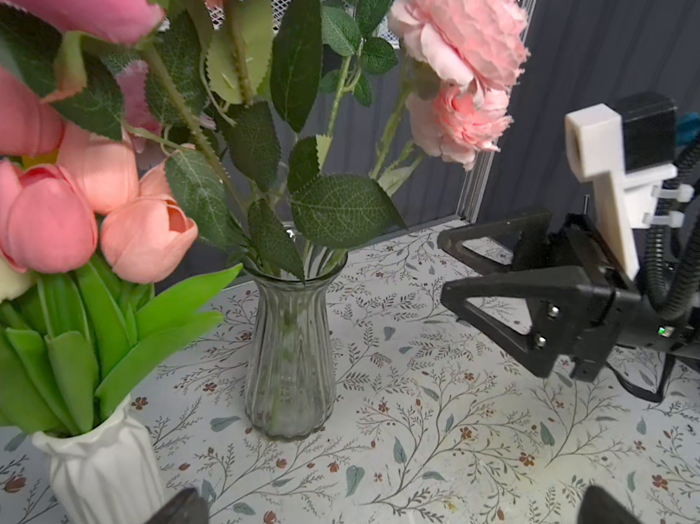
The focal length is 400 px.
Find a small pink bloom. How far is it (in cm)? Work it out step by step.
Pixel: (39, 223)
Endpoints: (36, 270), (43, 164)
Apparent size = sqrt((43 - 36)^2 + (270 - 164)^2) = 106 px
True size ≈ 4.1 cm
Distance from the camera = focal length * true size / apparent size = 400 * 4.1 / 106 = 15.5 cm
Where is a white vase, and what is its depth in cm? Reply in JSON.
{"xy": [107, 484], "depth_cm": 25.8}
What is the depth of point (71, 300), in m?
0.20
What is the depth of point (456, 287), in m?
0.24
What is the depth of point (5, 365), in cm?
19.2
